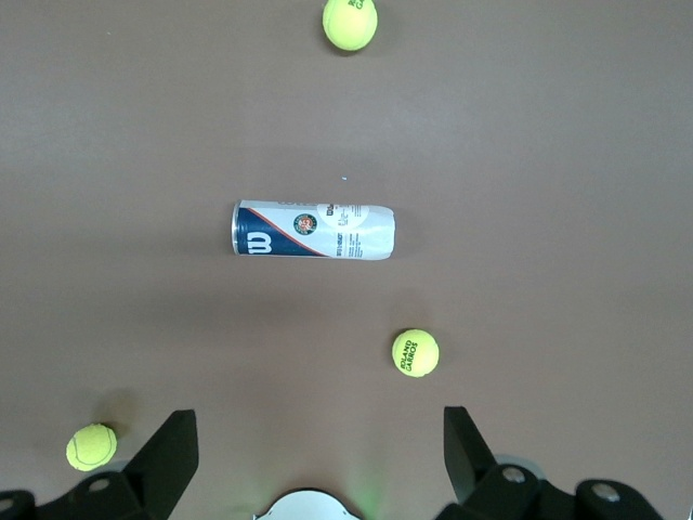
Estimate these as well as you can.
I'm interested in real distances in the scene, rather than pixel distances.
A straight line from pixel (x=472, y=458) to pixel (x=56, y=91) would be 686 mm long.
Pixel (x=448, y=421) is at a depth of 144 mm.
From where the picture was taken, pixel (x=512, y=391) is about 676 mm away.
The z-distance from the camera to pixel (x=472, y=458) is 116 mm.
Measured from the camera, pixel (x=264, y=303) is 635 mm away.
